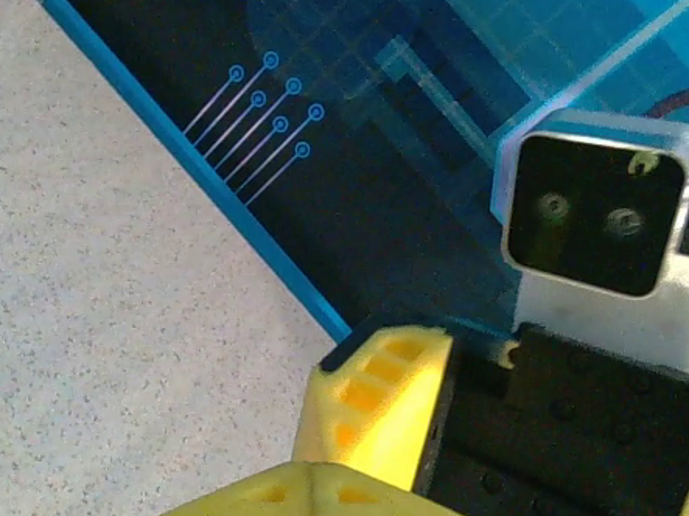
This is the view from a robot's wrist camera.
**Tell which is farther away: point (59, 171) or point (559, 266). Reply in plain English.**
Probably point (59, 171).

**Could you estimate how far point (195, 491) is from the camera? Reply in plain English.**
I'd estimate 388 millimeters.

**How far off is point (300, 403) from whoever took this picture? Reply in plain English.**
It's 534 millimeters away.

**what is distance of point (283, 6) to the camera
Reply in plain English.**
About 631 millimeters.

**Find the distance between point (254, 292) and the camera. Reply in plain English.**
588 millimeters, roughly.

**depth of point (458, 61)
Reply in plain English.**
I'd estimate 599 millimeters.

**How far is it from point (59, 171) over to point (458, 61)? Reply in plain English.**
approx 381 millimeters

